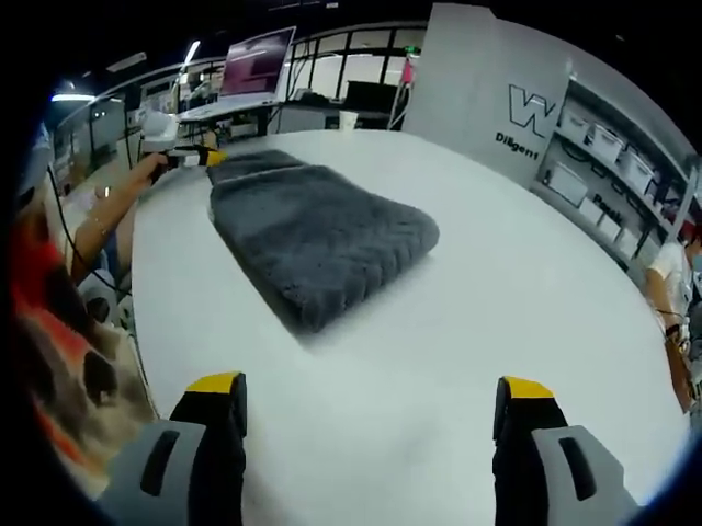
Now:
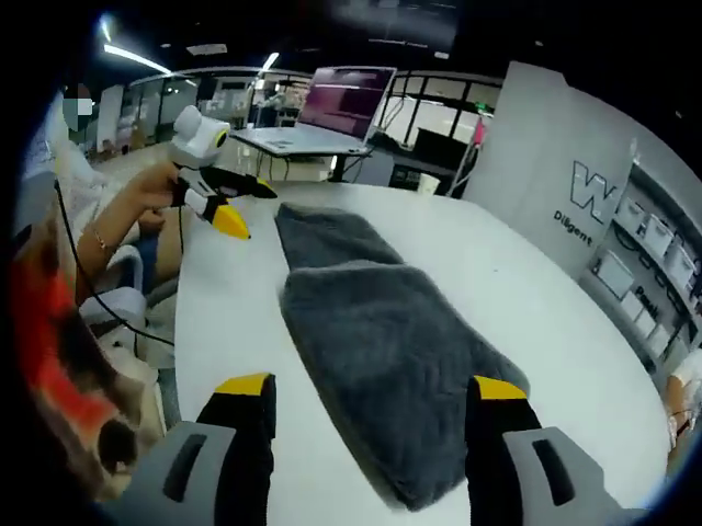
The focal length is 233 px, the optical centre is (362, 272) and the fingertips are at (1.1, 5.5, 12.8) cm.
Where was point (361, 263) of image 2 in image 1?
[273, 172]
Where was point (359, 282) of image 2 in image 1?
[270, 182]
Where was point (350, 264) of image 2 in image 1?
[262, 172]
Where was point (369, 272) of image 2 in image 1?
[277, 173]
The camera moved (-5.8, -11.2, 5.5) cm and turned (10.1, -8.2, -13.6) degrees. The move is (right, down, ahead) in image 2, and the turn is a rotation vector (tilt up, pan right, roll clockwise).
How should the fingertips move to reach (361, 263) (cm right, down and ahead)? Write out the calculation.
In image 1: (273, 172)
Lens distortion: too large to triangulate
Depth by eye ≈ 32.1 cm
Right of the camera = (x - centre x) * depth / focal length = (361 - 362) * 32.1 / 233 = -0.1 cm
Down from the camera = (y - centre y) * depth / focal length = (263 - 272) * 32.1 / 233 = -1.2 cm
Offset = (right, down, depth) - fingertips = (-0.1, -1.2, 32.1) - (1.1, 5.5, 12.8) = (-1.2, -6.7, 19.3) cm
Between the fingers? no
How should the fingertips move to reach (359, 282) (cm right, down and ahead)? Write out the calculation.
In image 1: (270, 182)
Lens distortion: too large to triangulate
Depth by eye ≈ 27.7 cm
Right of the camera = (x - centre x) * depth / focal length = (359 - 362) * 27.7 / 233 = -0.4 cm
Down from the camera = (y - centre y) * depth / focal length = (282 - 272) * 27.7 / 233 = 1.2 cm
Offset = (right, down, depth) - fingertips = (-0.4, 1.2, 27.7) - (1.1, 5.5, 12.8) = (-1.5, -4.3, 14.9) cm
Between the fingers? no
